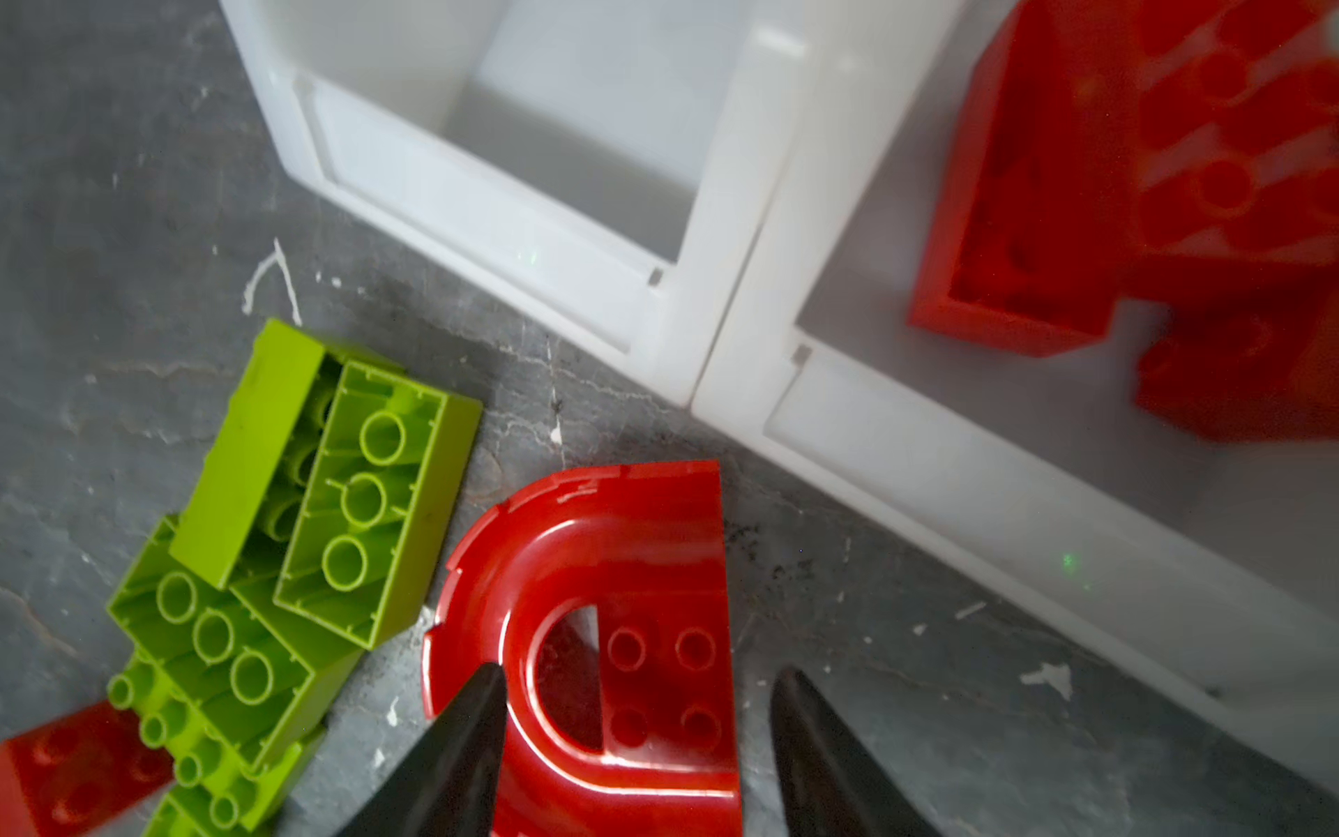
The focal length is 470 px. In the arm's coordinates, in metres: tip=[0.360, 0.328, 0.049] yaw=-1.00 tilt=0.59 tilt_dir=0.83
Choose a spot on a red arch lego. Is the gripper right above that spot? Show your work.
Red arch lego: pixel (616, 552)
Where the gripper would land: (647, 657)
Offset right in the picture: about -0.008 m
Offset up in the picture: about 0.021 m
Picture right, in the arm's axes = (cos(yaw), sin(yaw)) = (cos(-1.00), sin(-1.00)) = (0.540, -0.841)
Picture up, in the arm's axes = (-sin(yaw), cos(yaw)) = (0.841, 0.540)
Move = offset right * picture right + offset up * picture up = -0.008 * (0.540, -0.841) + 0.021 * (0.841, 0.540) = (0.013, 0.018) m
Target = tip + move = (0.360, 0.328) + (0.013, 0.018) = (0.373, 0.346) m
Length of the move = sqrt(0.013^2 + 0.018^2) = 0.022 m
Lined up (within 0.02 m)? 0.022 >= 0.02, so no
